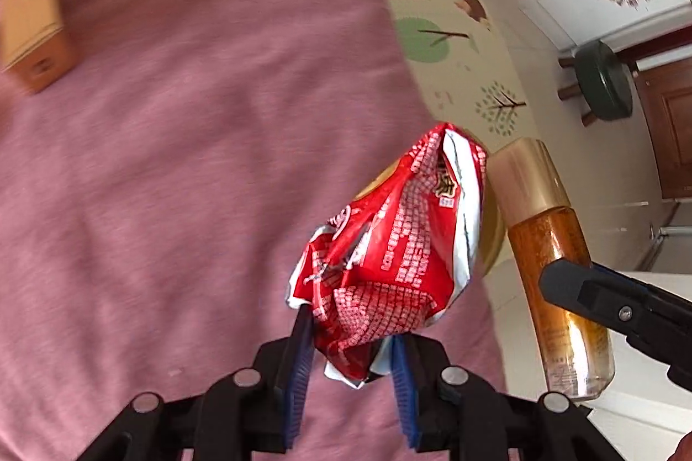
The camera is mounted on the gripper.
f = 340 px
the red snack wrapper width, estimated ... 4.1 centimetres
est. length of the red snack wrapper ... 6.7 centimetres
the pink bedspread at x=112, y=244 z-depth ... 13.1 centimetres
the stool z-depth ... 88.4 centimetres
